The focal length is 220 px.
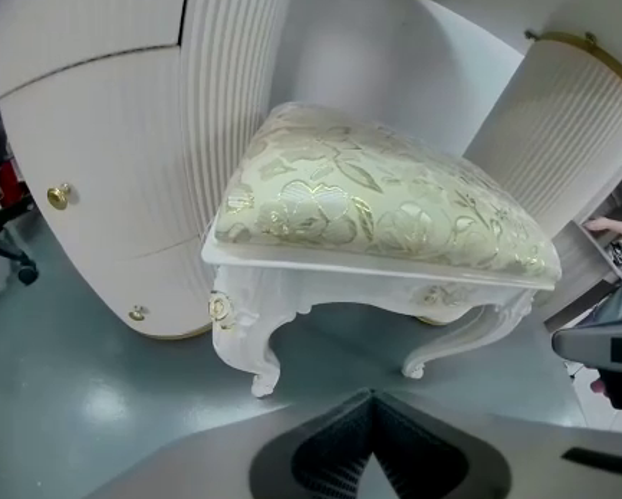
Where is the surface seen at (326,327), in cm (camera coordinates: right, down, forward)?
(3.3, 18.4, 49.5)

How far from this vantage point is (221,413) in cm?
33.4

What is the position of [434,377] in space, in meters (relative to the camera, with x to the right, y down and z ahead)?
(0.303, 0.324, 0.426)

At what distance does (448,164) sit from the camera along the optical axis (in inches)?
7.23

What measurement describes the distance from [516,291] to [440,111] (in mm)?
710

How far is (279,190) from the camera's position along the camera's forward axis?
0.325 ft

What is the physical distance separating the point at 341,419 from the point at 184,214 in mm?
367

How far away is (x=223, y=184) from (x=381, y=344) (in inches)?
18.63

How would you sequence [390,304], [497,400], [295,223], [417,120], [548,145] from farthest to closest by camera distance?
[417,120] → [497,400] → [548,145] → [390,304] → [295,223]

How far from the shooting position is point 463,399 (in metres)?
0.383

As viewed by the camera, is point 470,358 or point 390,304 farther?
point 470,358

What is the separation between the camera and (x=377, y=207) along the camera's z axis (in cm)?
10.0

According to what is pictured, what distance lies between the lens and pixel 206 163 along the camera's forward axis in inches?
12.19

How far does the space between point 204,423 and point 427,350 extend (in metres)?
0.449

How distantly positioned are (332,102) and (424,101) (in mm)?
295

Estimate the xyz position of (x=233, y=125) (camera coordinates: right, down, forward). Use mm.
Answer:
(-114, -175, 300)

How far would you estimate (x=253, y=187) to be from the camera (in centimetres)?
10.3

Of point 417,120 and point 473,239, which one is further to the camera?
point 417,120

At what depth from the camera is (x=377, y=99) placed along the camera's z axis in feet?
2.020

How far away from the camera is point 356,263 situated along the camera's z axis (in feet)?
0.351

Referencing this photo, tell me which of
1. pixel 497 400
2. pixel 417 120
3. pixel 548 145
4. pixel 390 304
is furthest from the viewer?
pixel 417 120

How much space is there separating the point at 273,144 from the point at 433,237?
0.104 m

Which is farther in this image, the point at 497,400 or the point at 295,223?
the point at 497,400
